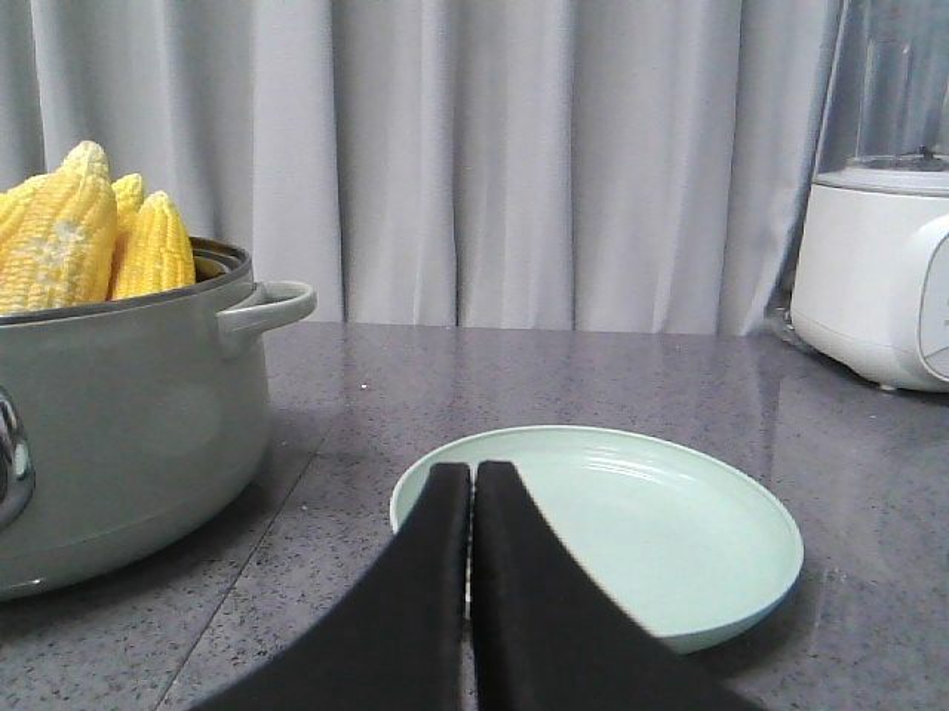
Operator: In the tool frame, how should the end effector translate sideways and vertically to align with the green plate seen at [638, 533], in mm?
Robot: Move the gripper 88mm right and 165mm down.
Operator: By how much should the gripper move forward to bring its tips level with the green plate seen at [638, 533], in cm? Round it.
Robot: Around 22cm forward.
